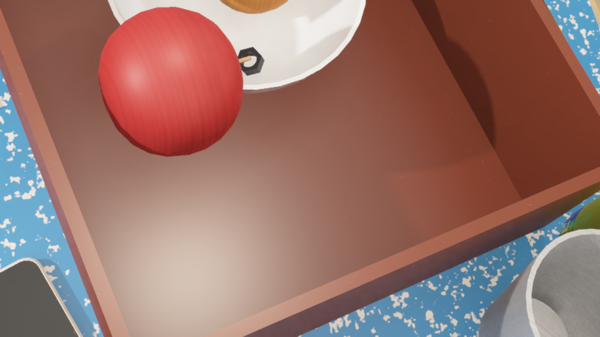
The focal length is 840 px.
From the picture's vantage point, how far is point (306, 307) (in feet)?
1.325

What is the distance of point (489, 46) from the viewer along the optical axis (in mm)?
551

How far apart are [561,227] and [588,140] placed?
0.106 meters

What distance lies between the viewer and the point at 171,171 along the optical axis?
1.772 feet

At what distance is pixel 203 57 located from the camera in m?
0.428

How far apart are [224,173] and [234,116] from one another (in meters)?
0.099

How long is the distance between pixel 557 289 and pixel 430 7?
217 mm

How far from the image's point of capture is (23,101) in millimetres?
415

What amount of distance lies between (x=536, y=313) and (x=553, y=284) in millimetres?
29

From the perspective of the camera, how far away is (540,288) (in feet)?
1.767

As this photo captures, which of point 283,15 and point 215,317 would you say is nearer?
point 215,317

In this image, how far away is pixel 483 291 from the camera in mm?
553

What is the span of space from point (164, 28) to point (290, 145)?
158 millimetres

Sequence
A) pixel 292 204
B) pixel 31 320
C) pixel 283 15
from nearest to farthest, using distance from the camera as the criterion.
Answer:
pixel 31 320, pixel 292 204, pixel 283 15

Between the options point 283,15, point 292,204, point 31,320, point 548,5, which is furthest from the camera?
point 548,5

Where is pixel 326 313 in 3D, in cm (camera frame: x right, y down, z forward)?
(1.5, 8.2, 46.8)

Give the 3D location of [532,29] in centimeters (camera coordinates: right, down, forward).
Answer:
(14.0, -8.4, 50.3)

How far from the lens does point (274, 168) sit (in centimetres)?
55.4

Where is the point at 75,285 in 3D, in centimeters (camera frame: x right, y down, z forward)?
(-13.6, 7.1, 50.6)

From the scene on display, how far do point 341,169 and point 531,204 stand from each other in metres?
0.152

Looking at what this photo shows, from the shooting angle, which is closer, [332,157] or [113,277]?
[113,277]

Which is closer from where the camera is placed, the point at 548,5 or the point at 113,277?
the point at 113,277

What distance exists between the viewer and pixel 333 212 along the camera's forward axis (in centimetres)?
55.0
